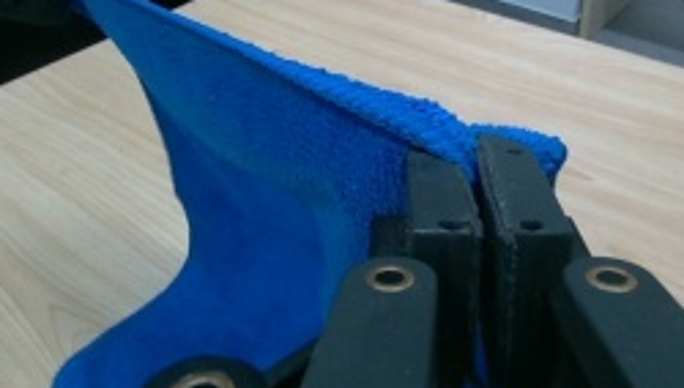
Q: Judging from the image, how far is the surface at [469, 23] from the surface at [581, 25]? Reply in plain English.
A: The actual distance between the surface at [469, 23] and the surface at [581, 25] is close to 116.8 centimeters.
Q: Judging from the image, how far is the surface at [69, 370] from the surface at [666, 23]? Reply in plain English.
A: The actual distance between the surface at [69, 370] and the surface at [666, 23] is close to 182.2 centimeters.
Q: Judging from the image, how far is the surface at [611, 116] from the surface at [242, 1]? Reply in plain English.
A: The actual distance between the surface at [611, 116] and the surface at [242, 1] is close to 42.5 centimeters.
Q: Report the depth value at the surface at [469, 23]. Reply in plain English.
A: The surface at [469, 23] appears at a camera distance of 59.1 centimeters.
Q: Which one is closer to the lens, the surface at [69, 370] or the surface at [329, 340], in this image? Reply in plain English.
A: Looking at the surface at [69, 370] and the surface at [329, 340], the camera sits closer to the surface at [329, 340].
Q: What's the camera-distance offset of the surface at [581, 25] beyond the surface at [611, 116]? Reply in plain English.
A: The additional distance from the camera to the surface at [581, 25], beyond the surface at [611, 116], is 112.8 centimeters.
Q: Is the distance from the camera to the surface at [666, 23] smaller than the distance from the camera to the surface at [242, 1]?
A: no
